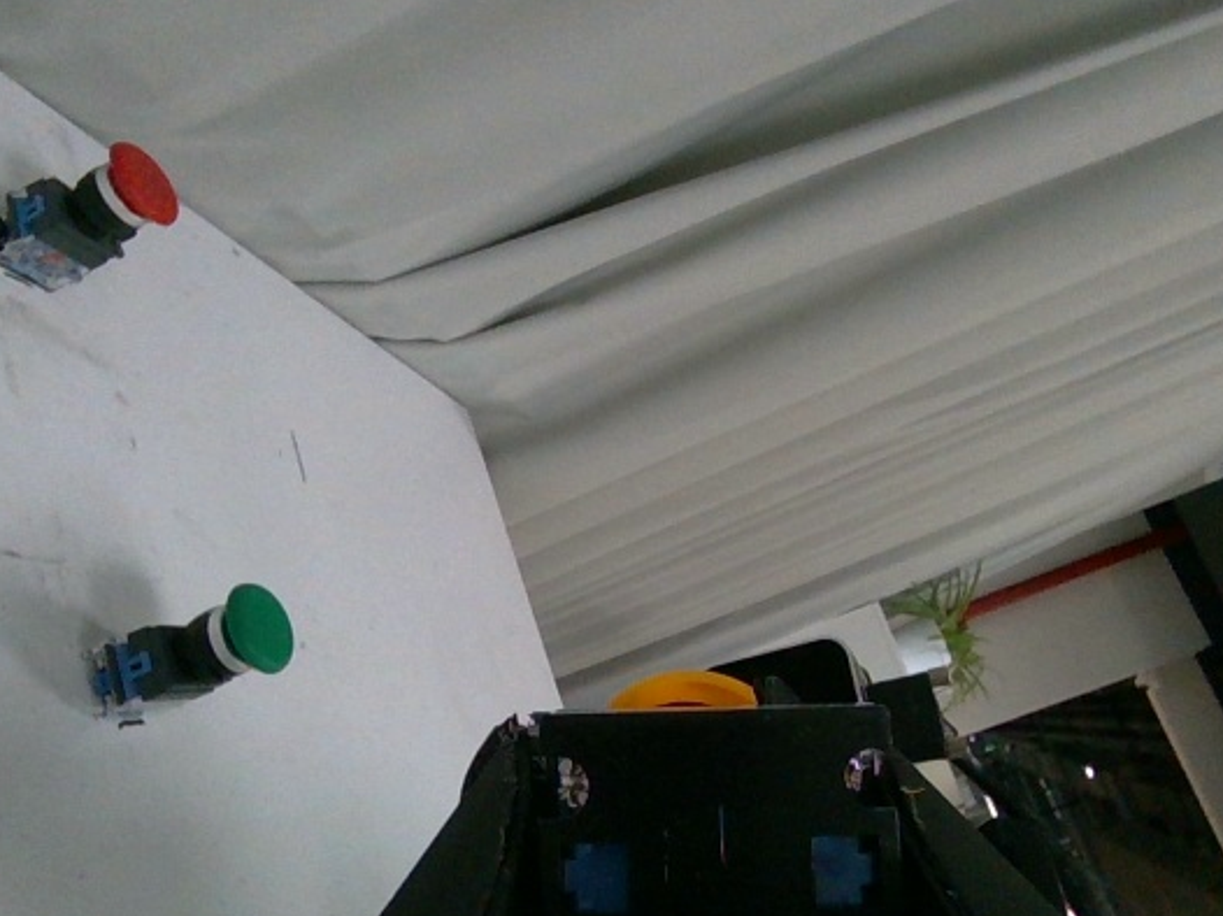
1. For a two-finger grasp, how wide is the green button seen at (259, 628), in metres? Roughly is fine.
To grasp the green button seen at (259, 628), the gripper must open about 0.03 m.
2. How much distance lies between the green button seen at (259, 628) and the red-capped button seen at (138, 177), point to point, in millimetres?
The distance from the green button seen at (259, 628) to the red-capped button seen at (138, 177) is 212 mm.
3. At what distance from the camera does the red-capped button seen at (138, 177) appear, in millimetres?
The estimated depth of the red-capped button seen at (138, 177) from the camera is 408 mm.
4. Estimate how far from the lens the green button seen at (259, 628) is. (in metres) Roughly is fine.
The green button seen at (259, 628) appears at a camera distance of 0.37 m.
